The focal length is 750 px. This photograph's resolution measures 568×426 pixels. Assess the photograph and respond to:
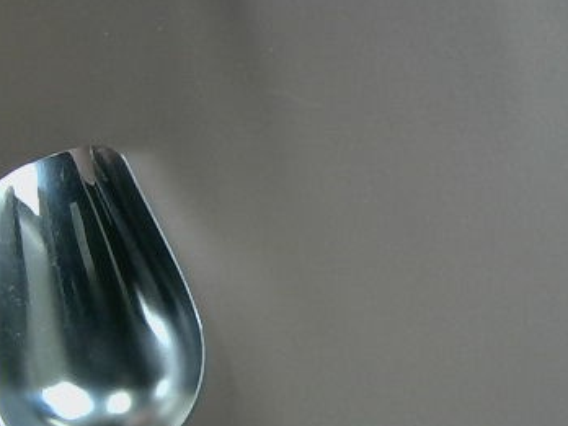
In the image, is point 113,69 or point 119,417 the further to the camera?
point 113,69

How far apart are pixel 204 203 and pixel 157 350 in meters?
0.07

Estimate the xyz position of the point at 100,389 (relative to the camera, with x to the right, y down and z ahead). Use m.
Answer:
(-0.083, 0.080, 0.351)

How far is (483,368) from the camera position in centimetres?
36.3

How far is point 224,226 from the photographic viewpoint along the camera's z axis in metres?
0.37

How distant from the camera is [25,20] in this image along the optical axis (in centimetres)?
37.6

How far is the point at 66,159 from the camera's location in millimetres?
367

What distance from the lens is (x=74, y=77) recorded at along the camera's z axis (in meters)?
0.38

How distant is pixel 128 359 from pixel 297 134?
13.1 cm

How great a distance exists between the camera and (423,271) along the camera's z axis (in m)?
0.36

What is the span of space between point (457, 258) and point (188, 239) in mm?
132

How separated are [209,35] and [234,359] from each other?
15.8 centimetres

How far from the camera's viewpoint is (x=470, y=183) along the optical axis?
36.1 centimetres

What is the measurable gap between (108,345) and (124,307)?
19 millimetres

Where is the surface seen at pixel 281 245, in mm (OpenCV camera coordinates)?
(-1, 16, 369)

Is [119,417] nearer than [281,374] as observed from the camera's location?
Yes

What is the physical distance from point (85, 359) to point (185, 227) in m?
0.08

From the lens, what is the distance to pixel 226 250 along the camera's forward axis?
14.66 inches

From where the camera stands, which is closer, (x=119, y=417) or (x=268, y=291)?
(x=119, y=417)

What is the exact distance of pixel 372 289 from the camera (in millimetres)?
366

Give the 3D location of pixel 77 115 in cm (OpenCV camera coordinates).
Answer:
(-9.9, -4.7, 37.6)
